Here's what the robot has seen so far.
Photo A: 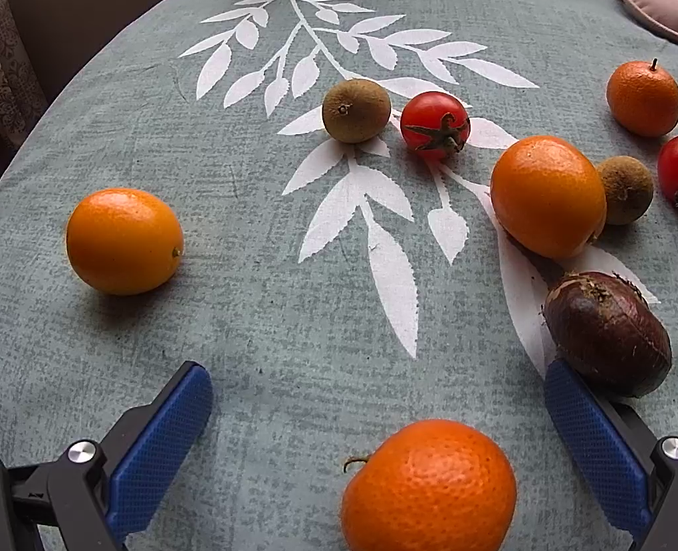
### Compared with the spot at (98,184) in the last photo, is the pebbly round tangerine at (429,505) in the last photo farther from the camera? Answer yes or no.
No.

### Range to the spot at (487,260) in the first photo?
About 12.5 centimeters.

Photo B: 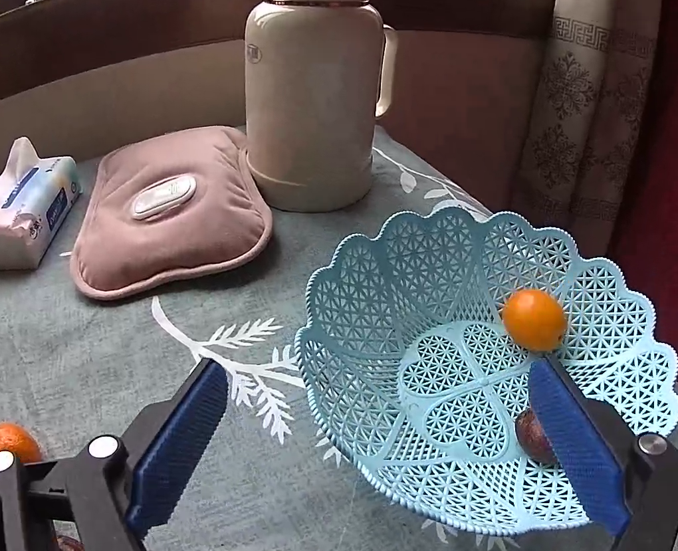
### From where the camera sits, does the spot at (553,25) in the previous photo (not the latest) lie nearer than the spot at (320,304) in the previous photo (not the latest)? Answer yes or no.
No.

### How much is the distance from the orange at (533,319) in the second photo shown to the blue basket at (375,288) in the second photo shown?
About 10.1 centimeters.

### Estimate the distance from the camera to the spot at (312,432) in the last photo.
About 20.9 centimeters.

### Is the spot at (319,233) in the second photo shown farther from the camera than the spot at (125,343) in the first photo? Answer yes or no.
Yes.

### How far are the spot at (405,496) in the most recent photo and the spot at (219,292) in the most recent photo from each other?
About 19.3 centimeters.

